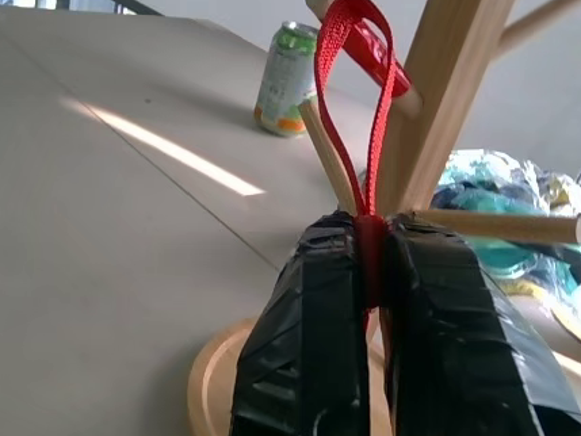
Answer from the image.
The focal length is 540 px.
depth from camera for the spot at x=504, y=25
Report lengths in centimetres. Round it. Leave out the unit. 20
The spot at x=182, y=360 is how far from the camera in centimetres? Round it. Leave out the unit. 28
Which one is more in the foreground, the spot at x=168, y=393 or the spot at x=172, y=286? spot at x=168, y=393
